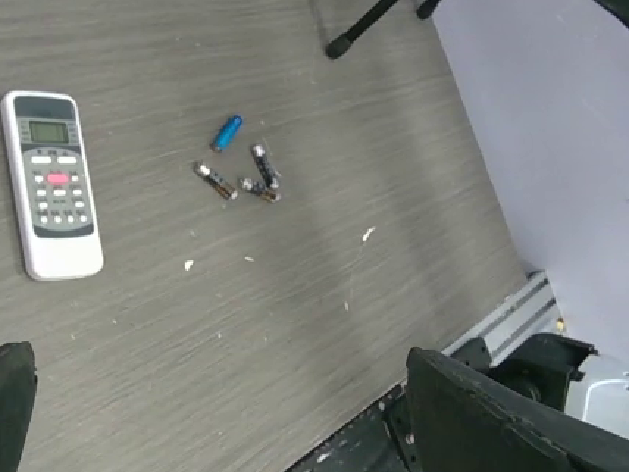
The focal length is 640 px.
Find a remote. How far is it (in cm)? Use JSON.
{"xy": [53, 197], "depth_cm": 43.9}
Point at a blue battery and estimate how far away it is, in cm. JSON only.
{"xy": [231, 127], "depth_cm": 56.6}
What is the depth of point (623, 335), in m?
0.828
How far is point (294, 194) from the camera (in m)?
0.612
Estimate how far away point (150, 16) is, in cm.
54.4
